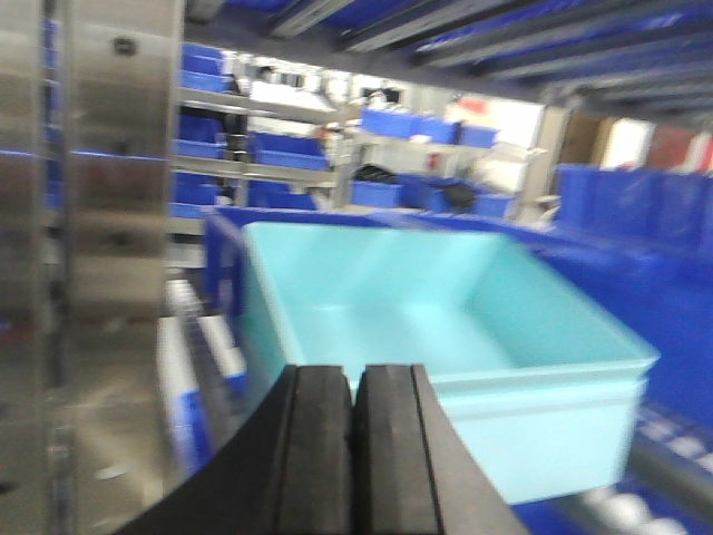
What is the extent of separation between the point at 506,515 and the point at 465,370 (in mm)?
497

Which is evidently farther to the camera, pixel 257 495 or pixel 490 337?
pixel 490 337

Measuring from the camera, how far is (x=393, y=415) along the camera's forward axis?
9.7 centimetres

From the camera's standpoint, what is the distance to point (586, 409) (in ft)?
1.540

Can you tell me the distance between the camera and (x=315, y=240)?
1.994ft

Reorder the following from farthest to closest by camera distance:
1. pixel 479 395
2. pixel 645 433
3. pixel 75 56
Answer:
pixel 645 433
pixel 479 395
pixel 75 56

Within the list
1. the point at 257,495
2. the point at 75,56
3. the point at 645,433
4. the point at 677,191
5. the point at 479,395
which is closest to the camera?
the point at 257,495

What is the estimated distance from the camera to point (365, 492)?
3.14 inches

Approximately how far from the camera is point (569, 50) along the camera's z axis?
2.988 feet

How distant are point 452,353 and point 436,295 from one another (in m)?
0.122

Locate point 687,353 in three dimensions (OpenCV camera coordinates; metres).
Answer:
(0.417, 0.134, 0.671)

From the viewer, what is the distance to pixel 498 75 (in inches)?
41.78

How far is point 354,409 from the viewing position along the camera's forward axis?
103 millimetres

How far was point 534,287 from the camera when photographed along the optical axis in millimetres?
609

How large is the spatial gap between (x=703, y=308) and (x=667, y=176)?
38.6 centimetres

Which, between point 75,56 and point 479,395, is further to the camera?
point 479,395

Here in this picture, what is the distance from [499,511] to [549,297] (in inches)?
21.48

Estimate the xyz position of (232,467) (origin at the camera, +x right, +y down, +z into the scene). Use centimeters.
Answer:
(-1.7, 3.4, 8.3)

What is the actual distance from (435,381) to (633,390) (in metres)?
0.201

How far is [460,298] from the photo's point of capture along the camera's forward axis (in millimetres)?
702

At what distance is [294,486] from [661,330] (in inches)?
29.60

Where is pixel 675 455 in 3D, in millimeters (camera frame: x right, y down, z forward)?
(345, 220, 574)

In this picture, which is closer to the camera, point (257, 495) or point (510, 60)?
point (257, 495)
